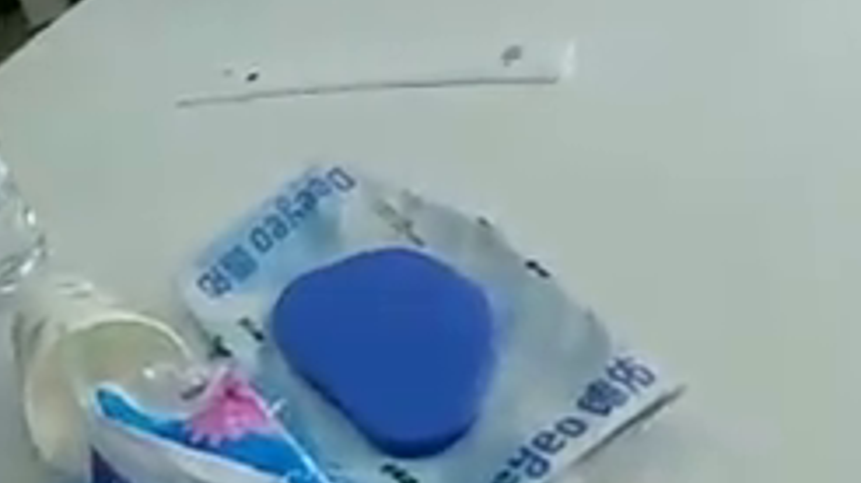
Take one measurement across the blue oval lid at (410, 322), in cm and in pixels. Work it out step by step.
Actual size ≈ 7.6 cm
Edge pixels: (334, 407), (457, 272)
Apparent size = √((457 - 334)² + (407 - 272)²) = 183 px
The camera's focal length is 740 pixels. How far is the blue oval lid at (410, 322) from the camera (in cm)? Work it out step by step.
Distance = focal length · actual size / apparent size = 740 · 7.6 / 183 = 30.7 cm
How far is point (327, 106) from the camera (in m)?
0.480
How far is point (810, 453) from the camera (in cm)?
25.7
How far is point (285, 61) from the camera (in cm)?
54.8
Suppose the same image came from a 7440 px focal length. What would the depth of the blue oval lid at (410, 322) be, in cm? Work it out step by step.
Distance = focal length · actual size / apparent size = 7440 · 7.6 / 183 = 309.0 cm
